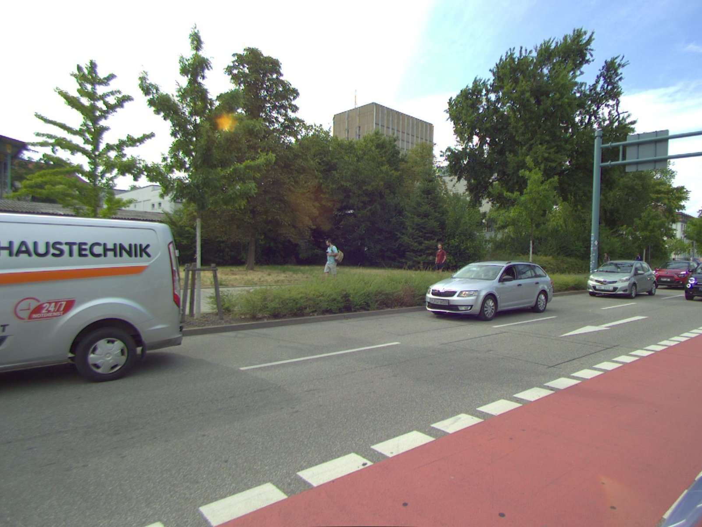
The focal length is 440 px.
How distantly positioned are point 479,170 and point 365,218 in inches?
420

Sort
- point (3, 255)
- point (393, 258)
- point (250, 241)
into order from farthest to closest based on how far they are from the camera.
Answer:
point (393, 258) > point (250, 241) > point (3, 255)

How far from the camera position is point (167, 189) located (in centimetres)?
886

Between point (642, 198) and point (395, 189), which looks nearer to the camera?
point (395, 189)

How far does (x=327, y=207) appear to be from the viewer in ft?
108

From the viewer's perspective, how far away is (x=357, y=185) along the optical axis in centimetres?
3113

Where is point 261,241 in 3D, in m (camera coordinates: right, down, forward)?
(-5.81, -1.40, 28.56)

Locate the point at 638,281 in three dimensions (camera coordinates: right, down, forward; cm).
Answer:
(1156, 69, 1711)

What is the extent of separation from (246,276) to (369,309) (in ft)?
27.5

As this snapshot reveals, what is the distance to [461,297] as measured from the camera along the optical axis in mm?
10557

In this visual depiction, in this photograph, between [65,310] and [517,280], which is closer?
[65,310]

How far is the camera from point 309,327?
9398mm

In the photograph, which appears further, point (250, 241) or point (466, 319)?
point (250, 241)

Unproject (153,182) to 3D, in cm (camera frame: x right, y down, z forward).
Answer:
(-402, -160, 901)

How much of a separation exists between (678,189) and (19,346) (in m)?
55.9

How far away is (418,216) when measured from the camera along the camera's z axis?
29.5 meters

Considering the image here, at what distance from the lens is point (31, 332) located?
499 cm

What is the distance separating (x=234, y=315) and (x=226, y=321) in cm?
66

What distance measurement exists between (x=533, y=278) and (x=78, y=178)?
16.0m

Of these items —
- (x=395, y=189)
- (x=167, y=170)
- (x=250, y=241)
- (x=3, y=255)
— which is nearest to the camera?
(x=3, y=255)

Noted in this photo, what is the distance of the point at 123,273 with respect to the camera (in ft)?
18.3

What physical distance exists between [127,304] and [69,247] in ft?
2.99

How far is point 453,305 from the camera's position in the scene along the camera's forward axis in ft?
35.0
